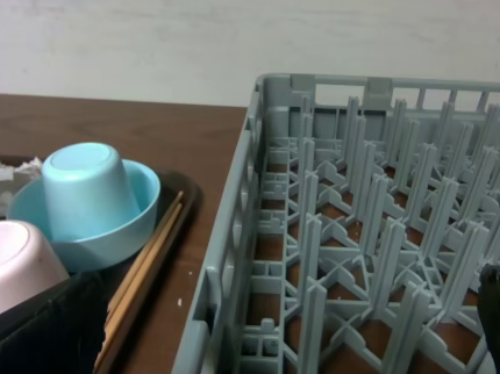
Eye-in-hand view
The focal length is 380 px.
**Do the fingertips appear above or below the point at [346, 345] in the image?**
above

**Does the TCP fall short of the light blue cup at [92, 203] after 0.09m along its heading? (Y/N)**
Y

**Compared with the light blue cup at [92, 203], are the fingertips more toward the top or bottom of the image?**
bottom

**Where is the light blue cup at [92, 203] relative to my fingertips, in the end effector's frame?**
left by 0.144m, then down by 0.073m, then forward by 0.170m

